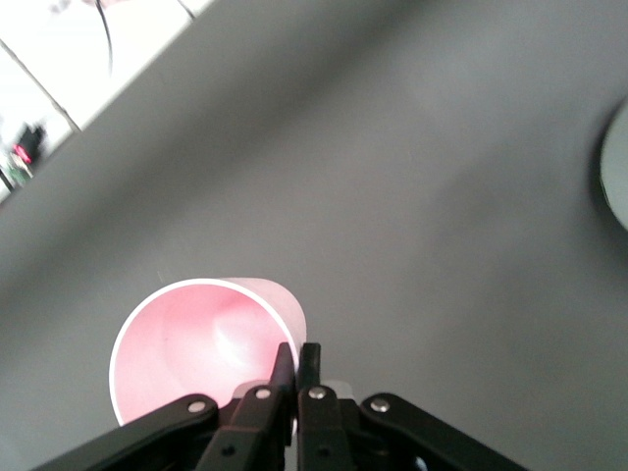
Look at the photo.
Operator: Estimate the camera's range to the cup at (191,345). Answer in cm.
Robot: 19.8 cm
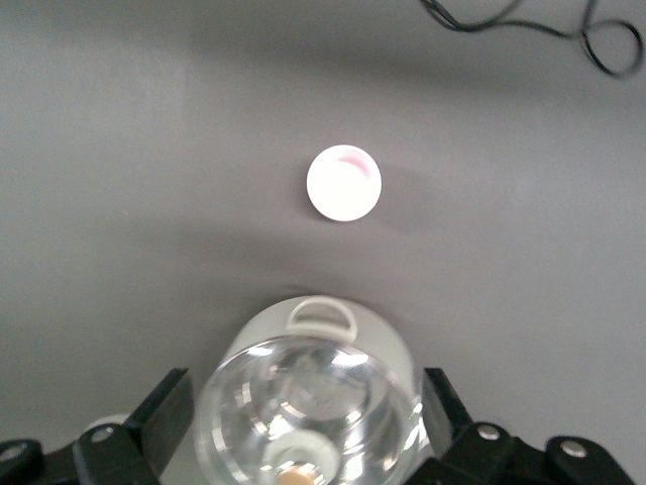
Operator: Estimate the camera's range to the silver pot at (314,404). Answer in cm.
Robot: 52.6 cm
